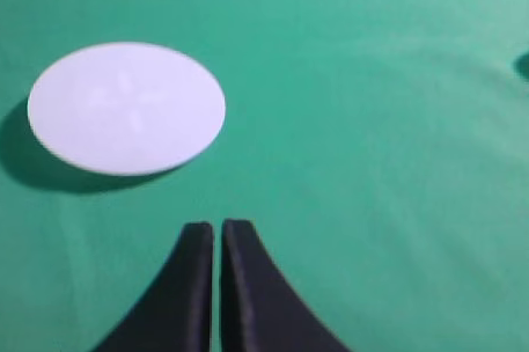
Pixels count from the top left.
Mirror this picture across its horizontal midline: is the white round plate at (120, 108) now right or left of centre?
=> Left.
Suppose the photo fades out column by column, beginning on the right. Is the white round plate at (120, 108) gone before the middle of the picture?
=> No.
